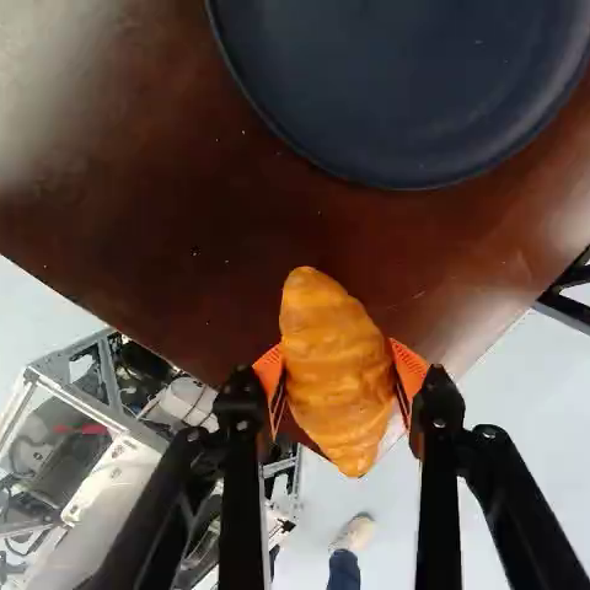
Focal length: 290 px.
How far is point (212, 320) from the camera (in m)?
0.244
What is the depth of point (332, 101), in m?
0.201
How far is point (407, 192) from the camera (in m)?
0.224
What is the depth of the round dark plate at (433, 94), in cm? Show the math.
Physical size ~ 21.8 cm
Edge pixels: (246, 94), (568, 94)
Size in the image = 568 - 246 = 322 px
Depth = focal length * physical size / size in the image = 290 * 21.8 / 322 = 19.6 cm
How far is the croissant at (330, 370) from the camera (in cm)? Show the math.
Physical size ~ 5.6 cm
Edge pixels: (287, 376), (391, 364)
Size in the image = sqrt((391 - 287)**2 + (376 - 364)**2) = 105 px
Depth = focal length * physical size / size in the image = 290 * 5.6 / 105 = 15.5 cm
